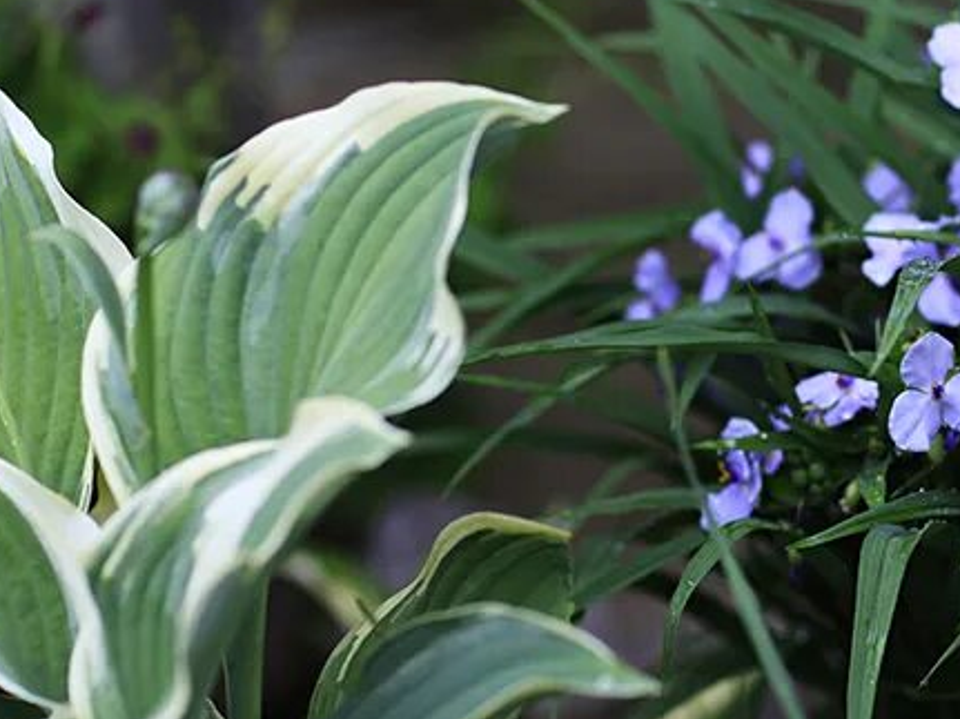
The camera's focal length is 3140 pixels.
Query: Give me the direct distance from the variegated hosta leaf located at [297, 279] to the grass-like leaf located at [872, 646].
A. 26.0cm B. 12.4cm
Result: A
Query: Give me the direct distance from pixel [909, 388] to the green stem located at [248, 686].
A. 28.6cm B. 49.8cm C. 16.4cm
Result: A
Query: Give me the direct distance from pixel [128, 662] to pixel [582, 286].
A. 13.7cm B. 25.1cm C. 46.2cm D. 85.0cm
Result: C
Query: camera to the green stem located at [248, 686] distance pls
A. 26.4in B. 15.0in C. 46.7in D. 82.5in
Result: C
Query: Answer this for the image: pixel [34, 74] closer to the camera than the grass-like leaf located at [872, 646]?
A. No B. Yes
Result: A
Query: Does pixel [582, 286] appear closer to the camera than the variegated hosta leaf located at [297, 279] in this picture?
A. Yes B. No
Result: B
